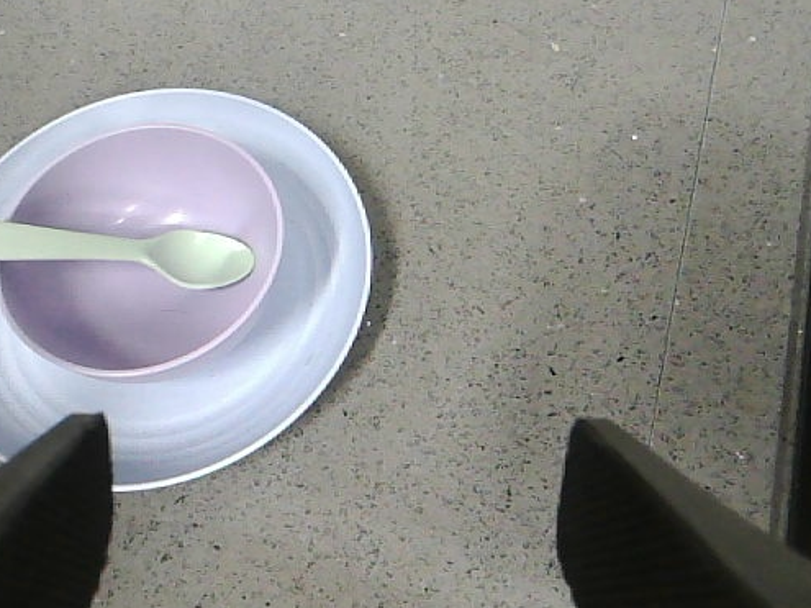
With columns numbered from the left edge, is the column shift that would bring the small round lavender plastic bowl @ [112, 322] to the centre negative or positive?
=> Positive.
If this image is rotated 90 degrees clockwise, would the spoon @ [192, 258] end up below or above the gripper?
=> Above.
